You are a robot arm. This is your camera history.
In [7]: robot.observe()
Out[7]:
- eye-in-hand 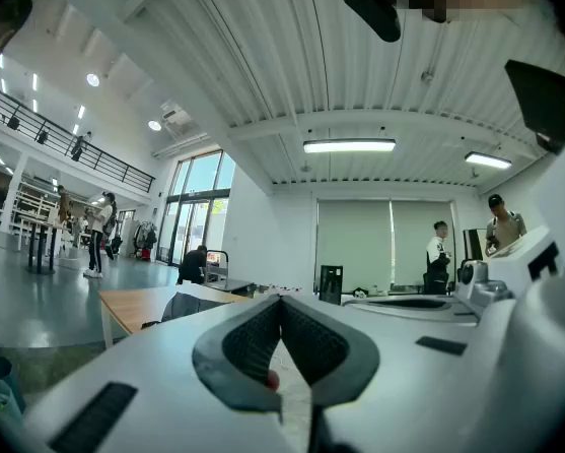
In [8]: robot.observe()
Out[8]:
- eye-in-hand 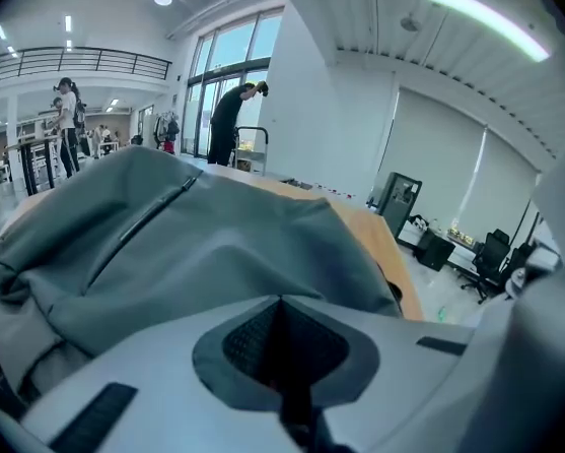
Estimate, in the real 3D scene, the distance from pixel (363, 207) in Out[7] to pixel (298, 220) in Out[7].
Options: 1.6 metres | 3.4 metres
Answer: 1.6 metres
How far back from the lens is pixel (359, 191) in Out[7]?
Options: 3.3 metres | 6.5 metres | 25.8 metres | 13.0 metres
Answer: 3.3 metres
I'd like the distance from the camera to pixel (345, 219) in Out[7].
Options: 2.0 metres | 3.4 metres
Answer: 3.4 metres
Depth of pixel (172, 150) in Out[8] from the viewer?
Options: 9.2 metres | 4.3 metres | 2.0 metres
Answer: 4.3 metres
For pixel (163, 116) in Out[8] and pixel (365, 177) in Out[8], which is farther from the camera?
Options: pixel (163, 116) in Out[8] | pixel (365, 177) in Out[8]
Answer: pixel (163, 116) in Out[8]
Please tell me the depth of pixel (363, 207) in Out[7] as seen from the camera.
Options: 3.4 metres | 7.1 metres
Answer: 3.4 metres
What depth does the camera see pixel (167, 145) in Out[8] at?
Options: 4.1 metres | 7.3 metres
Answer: 4.1 metres
